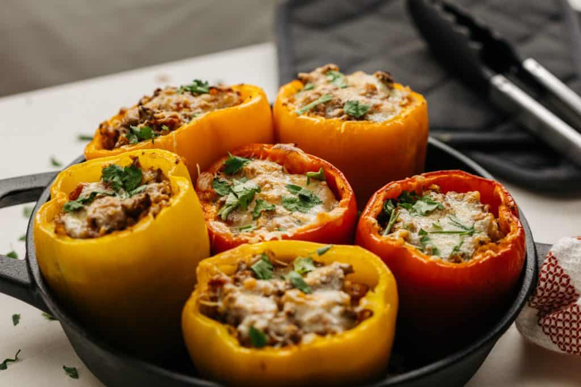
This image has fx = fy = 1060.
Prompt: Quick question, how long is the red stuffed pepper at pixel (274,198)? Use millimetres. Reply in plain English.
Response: Best guess, 79 mm.

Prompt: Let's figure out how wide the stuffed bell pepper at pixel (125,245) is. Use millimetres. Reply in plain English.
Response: Probably around 78 mm.

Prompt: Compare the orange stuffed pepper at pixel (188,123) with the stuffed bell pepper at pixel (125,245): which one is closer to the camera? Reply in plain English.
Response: Pretty sure it's the stuffed bell pepper.

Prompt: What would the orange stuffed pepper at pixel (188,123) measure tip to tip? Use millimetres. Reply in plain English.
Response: My estimate is 99 mm.

